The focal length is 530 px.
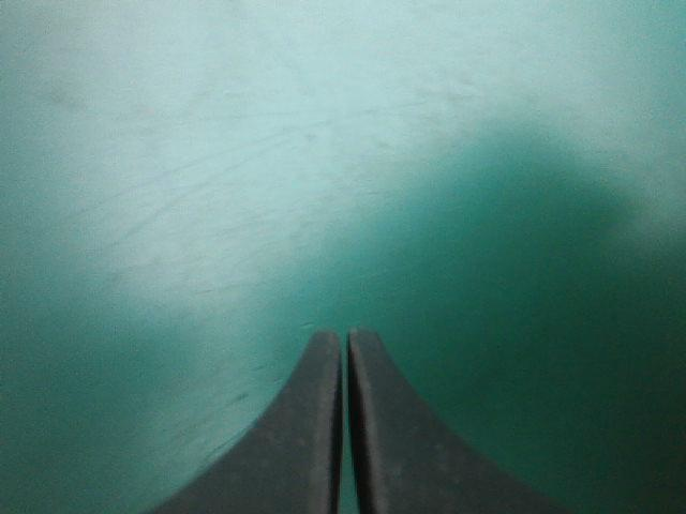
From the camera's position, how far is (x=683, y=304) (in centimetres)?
34.3

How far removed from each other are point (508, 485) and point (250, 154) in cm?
22.4

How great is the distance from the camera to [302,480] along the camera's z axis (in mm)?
65

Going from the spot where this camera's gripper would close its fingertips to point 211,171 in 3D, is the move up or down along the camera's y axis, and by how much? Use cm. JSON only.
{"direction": "up", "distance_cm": 6.0}

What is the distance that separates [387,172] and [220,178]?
93 millimetres

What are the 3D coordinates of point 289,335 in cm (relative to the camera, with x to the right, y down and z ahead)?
(-2.5, 5.3, 26.6)

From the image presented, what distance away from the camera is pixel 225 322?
254mm

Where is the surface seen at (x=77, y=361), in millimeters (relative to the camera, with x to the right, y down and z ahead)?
(-111, 56, 228)

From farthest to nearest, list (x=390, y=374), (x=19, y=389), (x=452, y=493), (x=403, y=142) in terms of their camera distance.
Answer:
(x=403, y=142) > (x=19, y=389) > (x=390, y=374) > (x=452, y=493)

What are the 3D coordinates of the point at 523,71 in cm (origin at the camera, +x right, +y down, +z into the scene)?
(11.7, -10.2, 34.0)

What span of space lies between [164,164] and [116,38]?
0.062 m

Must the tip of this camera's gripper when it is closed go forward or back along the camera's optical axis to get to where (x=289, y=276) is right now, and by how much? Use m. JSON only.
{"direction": "forward", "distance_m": 0.149}

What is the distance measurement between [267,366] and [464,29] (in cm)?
23.0

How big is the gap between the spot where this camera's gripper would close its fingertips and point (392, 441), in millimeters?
46

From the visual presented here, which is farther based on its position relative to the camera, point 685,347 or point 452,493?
point 685,347

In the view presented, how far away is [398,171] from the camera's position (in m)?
0.300

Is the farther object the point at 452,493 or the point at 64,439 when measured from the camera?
the point at 64,439

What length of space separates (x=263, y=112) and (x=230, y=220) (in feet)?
0.190

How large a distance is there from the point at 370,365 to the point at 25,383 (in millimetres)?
186

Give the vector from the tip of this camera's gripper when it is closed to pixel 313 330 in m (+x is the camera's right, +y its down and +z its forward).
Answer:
(-0.015, 0.020, 0.151)

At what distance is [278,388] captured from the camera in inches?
10.28

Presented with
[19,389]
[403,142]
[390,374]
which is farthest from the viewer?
[403,142]

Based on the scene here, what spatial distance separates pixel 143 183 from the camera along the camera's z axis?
0.245 m

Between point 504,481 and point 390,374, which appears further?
point 390,374

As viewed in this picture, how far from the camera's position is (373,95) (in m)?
0.297

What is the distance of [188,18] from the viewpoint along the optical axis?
260mm

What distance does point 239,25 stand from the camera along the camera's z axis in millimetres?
270
